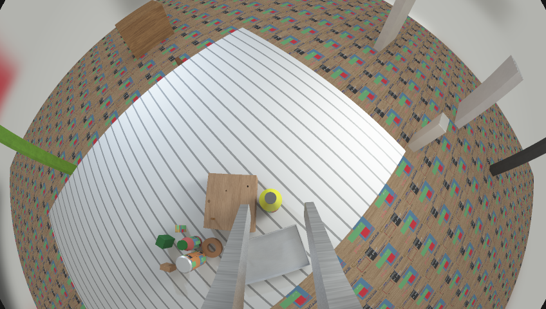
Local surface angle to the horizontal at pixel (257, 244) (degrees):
0 degrees
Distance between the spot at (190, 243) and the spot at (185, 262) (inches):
3 inches
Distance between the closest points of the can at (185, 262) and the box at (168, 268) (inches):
3 inches
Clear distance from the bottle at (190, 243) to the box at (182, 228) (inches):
1 inch
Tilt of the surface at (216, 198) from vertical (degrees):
90 degrees
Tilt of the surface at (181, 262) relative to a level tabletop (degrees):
0 degrees
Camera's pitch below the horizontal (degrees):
71 degrees
